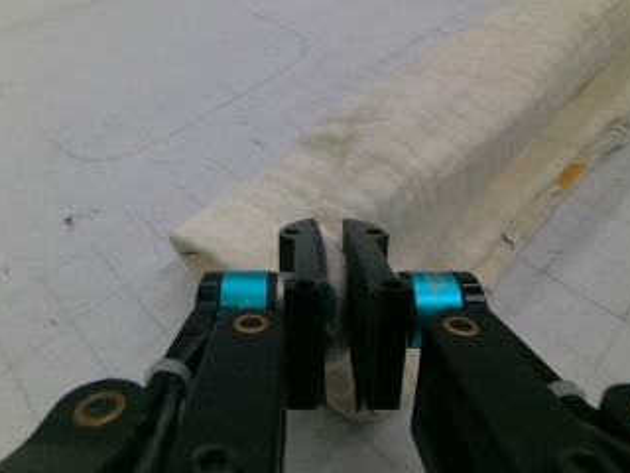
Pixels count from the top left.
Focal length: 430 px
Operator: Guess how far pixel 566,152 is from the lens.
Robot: 17.2 cm
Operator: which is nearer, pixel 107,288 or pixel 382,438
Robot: pixel 382,438
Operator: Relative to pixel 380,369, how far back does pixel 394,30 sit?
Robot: 17.0 cm
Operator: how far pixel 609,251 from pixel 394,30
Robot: 16.7 cm
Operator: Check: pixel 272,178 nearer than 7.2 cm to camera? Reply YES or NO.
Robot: NO
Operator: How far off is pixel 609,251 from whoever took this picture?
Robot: 14.8 cm
